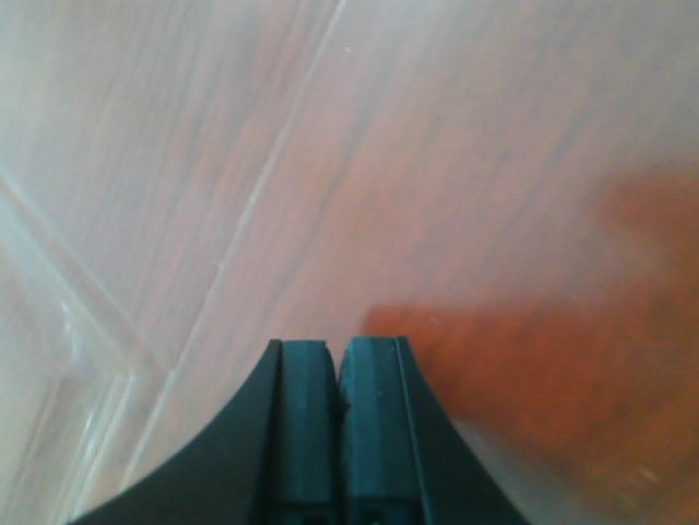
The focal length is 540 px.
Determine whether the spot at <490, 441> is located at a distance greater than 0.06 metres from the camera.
yes
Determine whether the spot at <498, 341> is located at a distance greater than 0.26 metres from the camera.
no
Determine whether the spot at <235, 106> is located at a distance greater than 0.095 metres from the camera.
yes
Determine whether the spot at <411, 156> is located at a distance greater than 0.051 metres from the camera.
yes
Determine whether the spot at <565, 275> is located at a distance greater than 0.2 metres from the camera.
no
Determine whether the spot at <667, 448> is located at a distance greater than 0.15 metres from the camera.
no
